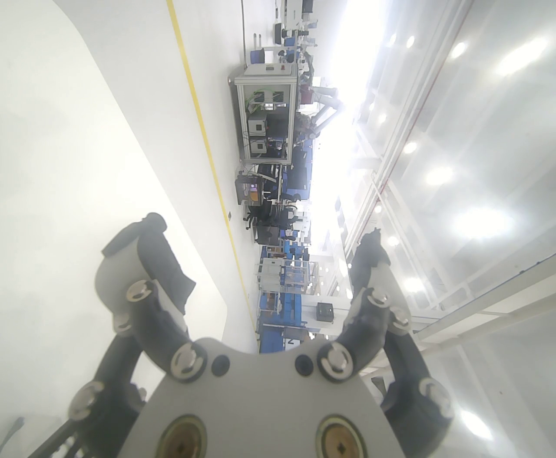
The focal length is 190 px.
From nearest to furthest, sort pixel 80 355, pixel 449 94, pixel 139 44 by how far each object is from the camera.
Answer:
pixel 80 355 → pixel 139 44 → pixel 449 94

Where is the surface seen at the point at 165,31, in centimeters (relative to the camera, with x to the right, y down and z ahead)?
(-68.9, -132.9, 131.5)

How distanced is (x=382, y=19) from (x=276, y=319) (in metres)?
8.63

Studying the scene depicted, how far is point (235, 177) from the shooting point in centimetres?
322.8

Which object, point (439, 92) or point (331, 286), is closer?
point (439, 92)

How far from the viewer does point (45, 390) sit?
0.756ft

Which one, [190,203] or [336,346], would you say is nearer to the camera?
[336,346]

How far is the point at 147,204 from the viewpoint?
406 millimetres

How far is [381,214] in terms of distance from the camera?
5.93 metres

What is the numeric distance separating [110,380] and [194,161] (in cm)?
197.7

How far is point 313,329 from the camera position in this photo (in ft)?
18.47

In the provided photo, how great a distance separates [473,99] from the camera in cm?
350.6

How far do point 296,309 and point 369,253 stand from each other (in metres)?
6.19

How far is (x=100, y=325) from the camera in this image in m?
0.30

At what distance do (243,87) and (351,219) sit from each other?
17.945 ft

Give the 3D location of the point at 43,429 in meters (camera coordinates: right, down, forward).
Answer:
(-0.261, 0.235, 0.225)

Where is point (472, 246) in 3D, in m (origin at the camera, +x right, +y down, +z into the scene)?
(3.765, 0.358, 3.561)

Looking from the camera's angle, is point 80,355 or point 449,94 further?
point 449,94

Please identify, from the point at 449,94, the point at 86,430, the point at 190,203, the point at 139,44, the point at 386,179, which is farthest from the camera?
the point at 386,179

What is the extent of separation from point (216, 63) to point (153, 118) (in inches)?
53.73

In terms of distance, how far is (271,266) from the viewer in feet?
19.30

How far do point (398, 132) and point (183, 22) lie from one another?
5521 millimetres

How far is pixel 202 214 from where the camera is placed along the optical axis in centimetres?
208.5
